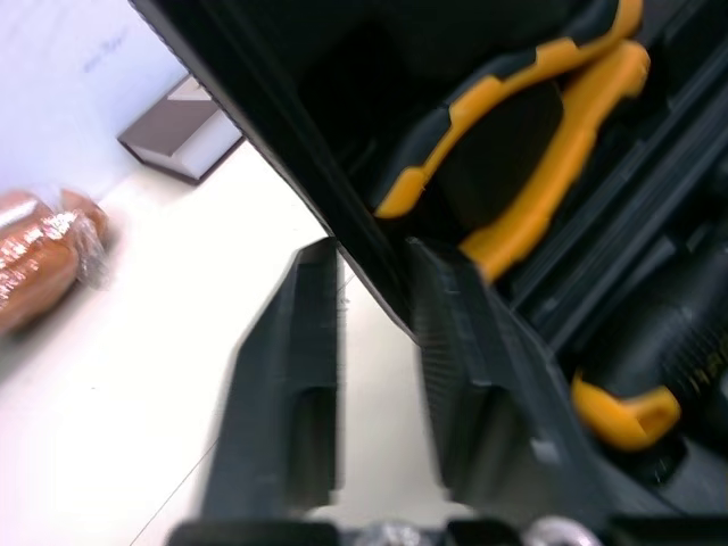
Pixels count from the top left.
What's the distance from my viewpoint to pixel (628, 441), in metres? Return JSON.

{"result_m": 0.11}

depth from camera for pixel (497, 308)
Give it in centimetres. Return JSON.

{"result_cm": 7}

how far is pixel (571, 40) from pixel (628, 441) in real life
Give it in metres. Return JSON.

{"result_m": 0.10}

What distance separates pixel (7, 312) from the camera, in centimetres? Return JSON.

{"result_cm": 33}

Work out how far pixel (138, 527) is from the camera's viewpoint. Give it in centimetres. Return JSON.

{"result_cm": 22}

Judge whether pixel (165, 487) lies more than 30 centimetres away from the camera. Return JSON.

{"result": false}

